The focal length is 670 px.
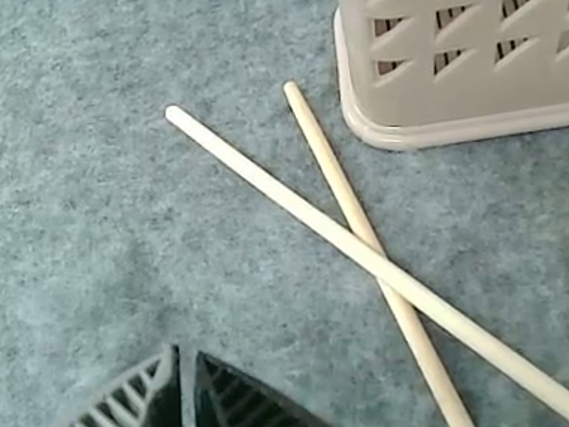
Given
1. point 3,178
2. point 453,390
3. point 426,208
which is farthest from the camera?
point 3,178

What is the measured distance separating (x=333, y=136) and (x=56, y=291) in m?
0.100

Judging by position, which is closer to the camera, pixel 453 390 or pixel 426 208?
pixel 453 390

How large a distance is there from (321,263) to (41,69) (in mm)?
141

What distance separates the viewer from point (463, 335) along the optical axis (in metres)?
0.171

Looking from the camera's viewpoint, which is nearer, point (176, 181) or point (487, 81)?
point (487, 81)

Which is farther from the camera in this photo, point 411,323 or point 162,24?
point 162,24

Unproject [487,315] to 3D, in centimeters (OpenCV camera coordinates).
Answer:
(5.2, 2.7, 17.7)

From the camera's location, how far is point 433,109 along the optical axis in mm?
196

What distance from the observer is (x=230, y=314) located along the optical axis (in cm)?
19.0

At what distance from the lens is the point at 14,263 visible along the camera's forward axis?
215mm

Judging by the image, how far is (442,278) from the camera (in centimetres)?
18.4

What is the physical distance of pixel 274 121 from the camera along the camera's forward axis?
0.221 metres

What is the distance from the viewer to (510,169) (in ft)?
0.642

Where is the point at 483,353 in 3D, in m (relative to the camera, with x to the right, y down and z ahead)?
(0.049, 0.035, 0.169)

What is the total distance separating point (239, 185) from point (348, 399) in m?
0.075

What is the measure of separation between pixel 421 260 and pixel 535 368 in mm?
40

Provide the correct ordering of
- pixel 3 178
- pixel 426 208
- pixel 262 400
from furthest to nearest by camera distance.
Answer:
pixel 3 178 > pixel 426 208 > pixel 262 400

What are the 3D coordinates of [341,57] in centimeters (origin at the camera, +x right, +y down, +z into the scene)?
(1.8, -5.1, 22.4)

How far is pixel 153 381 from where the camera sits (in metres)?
0.112

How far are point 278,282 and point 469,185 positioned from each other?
61 millimetres

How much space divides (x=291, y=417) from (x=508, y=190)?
0.115 m

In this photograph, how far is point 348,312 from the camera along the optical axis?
18.4 centimetres
